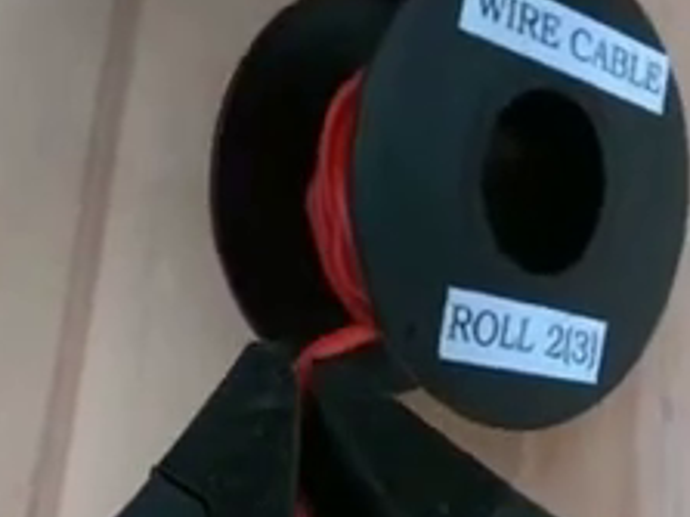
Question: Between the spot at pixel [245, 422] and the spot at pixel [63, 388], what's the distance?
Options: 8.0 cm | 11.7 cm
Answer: 11.7 cm

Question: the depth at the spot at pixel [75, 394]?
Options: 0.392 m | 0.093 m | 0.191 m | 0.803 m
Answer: 0.191 m

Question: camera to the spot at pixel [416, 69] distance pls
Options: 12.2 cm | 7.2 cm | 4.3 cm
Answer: 12.2 cm

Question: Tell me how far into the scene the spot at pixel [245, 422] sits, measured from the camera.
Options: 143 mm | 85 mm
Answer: 85 mm

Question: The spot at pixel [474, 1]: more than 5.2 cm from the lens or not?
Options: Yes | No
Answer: Yes

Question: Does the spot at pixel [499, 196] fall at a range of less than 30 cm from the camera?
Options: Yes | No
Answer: Yes

